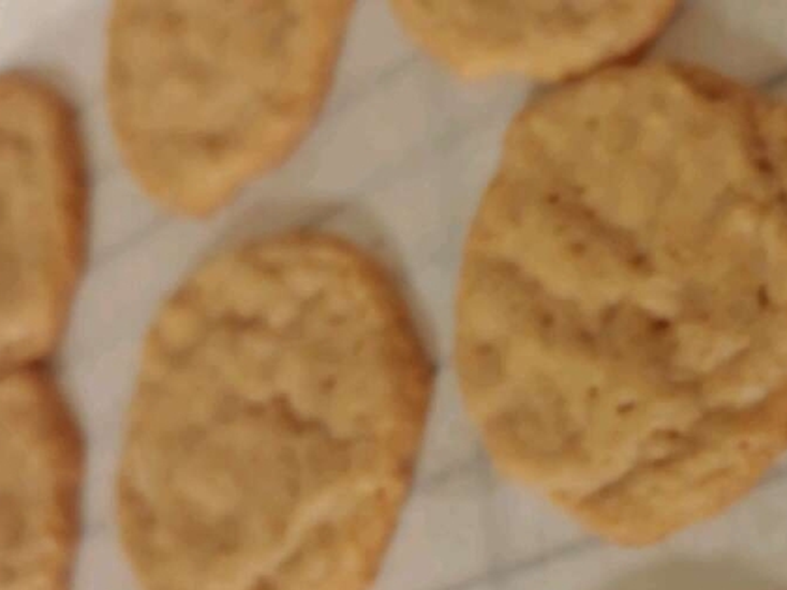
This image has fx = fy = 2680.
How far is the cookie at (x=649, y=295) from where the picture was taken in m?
around 0.410 m
